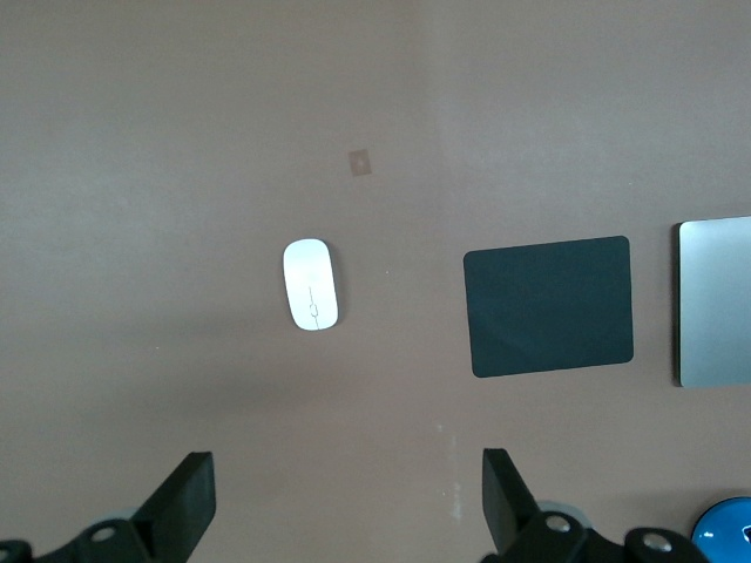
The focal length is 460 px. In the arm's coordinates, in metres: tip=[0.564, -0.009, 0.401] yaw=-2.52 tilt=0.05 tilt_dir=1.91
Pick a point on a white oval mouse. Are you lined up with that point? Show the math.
White oval mouse: pixel (309, 275)
Going straight down, the gripper lands at: (375, 293)
Offset right in the image: about -0.081 m
Offset up in the image: about 0.025 m
Image right, in the arm's axes = (cos(yaw), sin(yaw)) = (cos(-2.52), sin(-2.52)) = (-0.813, -0.582)
Image up, in the arm's axes = (-sin(yaw), cos(yaw)) = (0.582, -0.813)
Move = offset right * image right + offset up * image up = -0.081 * (-0.813, -0.582) + 0.025 * (0.582, -0.813) = (0.080, 0.027) m
New position = tip + move = (0.564, -0.009) + (0.080, 0.027) = (0.644, 0.018) m
Distance to move = sqrt(0.080^2 + 0.027^2) = 0.084 m
Lined up (within 0.02 m)? 0.084 >= 0.02, so no
